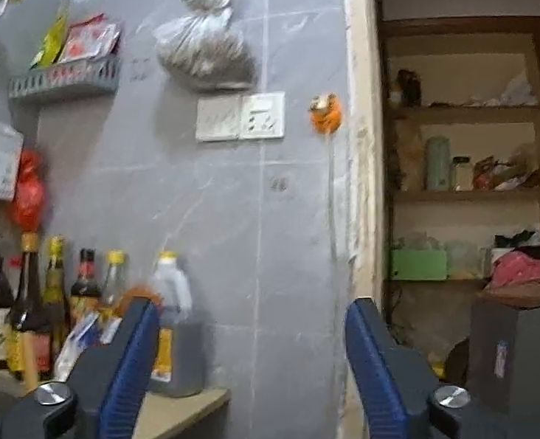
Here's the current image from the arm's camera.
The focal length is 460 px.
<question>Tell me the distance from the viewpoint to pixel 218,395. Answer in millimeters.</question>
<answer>Roughly 766 millimeters.</answer>
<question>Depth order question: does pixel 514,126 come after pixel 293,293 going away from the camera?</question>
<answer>Yes</answer>
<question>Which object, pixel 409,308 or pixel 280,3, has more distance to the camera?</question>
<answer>Pixel 409,308 is more distant.</answer>
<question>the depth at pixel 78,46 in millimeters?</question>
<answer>Its depth is about 888 millimeters.</answer>
